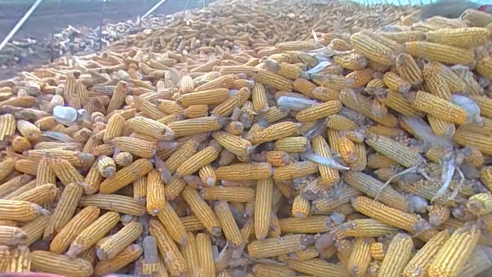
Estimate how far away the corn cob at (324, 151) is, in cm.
81.7
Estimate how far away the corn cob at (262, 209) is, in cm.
85.3
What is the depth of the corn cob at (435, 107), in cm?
69.0
